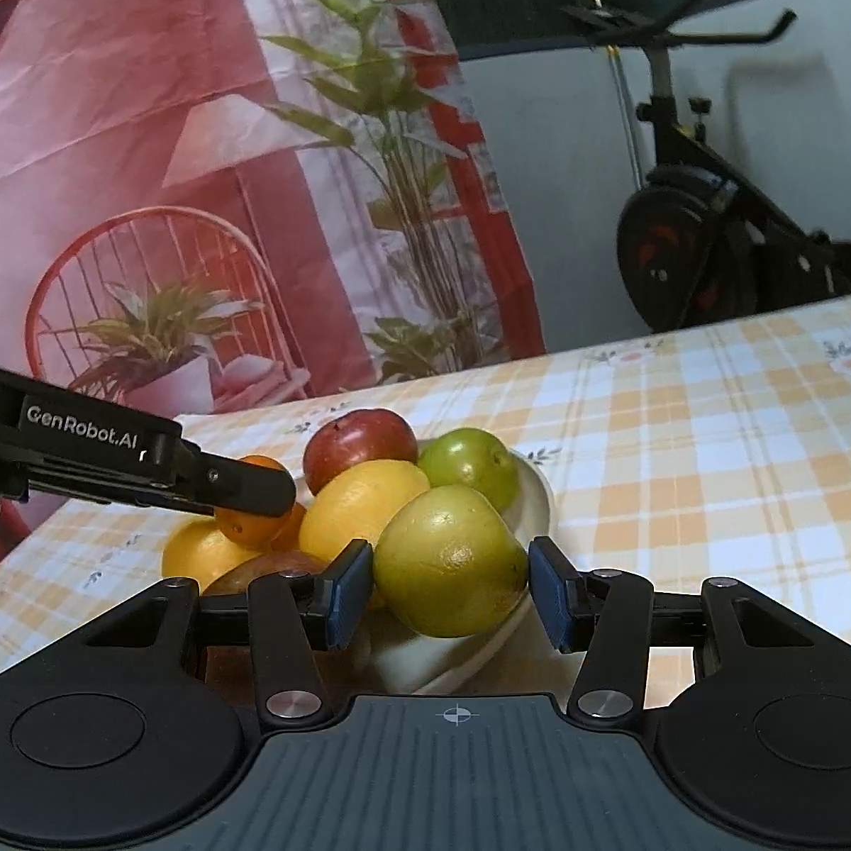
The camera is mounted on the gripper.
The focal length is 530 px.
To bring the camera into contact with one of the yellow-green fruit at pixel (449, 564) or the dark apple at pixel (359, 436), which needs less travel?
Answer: The yellow-green fruit.
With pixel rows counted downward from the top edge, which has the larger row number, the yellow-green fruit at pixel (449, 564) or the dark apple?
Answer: The yellow-green fruit.
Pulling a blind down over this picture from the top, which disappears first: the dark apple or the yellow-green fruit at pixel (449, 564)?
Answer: The dark apple.
